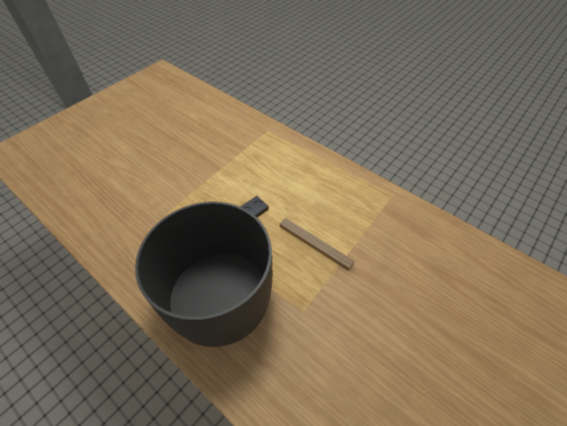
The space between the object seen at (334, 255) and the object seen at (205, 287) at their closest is 4.1 in.
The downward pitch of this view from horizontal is 52 deg.
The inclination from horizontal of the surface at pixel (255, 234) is 89 deg.
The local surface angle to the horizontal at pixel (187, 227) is 89 deg.
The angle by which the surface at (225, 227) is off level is 88 deg.
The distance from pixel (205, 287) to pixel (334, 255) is 11.1 in.
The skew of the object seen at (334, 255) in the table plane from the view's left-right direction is 38 deg.
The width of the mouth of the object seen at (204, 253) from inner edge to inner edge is 8.6 in.
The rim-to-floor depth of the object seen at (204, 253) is 6.5 in.
